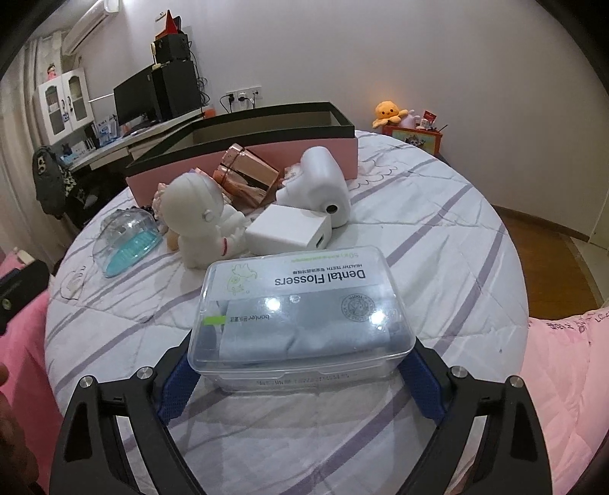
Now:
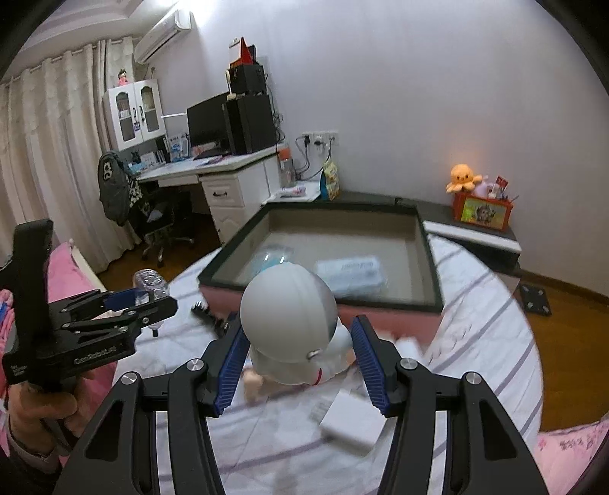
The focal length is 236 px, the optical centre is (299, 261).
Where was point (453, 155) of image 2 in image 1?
[377, 97]
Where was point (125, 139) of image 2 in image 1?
[55, 132]
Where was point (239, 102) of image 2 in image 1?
[164, 69]
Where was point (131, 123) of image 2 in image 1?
[61, 115]
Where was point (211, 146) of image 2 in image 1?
[138, 121]
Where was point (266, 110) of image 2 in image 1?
[190, 75]
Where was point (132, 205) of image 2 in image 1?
[67, 194]
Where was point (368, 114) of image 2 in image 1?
[290, 66]
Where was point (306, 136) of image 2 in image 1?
[230, 94]
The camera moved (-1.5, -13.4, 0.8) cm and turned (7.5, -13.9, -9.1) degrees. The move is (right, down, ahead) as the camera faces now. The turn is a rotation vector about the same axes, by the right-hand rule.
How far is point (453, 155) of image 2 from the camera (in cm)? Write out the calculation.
In image 1: (377, 97)
Lens distortion: too large to triangulate
Depth: about 101.1 cm
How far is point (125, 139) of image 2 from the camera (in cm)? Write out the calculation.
In image 1: (55, 132)
Lens distortion: too large to triangulate
Depth: about 155.5 cm
